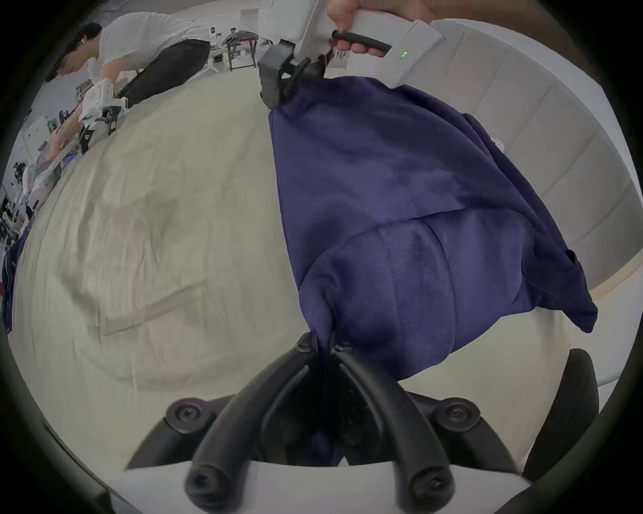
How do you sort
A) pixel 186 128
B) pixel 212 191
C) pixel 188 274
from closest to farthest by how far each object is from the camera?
pixel 188 274 < pixel 212 191 < pixel 186 128

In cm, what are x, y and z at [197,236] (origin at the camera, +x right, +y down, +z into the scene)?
(-8.6, -1.5, 11.3)

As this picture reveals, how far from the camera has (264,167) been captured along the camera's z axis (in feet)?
0.494

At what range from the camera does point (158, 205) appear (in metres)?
0.119

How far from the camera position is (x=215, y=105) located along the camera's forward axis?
212 mm

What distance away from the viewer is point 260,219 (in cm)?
12.6

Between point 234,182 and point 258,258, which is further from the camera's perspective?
point 234,182

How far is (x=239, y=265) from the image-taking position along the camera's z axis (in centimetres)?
11.0

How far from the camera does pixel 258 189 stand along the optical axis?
138 millimetres

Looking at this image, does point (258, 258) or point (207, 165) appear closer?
point (258, 258)

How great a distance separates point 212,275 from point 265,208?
0.195 ft

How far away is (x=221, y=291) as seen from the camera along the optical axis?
4.10 inches

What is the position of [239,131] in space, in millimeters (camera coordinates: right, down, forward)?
(-95, -146, 175)

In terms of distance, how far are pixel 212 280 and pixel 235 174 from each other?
0.311ft

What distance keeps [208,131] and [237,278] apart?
0.199 metres

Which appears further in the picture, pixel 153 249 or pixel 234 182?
pixel 234 182

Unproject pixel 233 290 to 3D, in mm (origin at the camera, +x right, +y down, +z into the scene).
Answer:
(-53, 20, 106)

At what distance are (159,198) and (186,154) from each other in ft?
0.212

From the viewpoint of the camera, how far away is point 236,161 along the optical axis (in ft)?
0.492

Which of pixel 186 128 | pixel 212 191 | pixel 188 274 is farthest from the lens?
pixel 186 128

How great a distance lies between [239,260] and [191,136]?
0.194 meters

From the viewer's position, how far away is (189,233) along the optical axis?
0.372 ft

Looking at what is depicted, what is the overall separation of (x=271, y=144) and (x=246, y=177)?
5.8cm
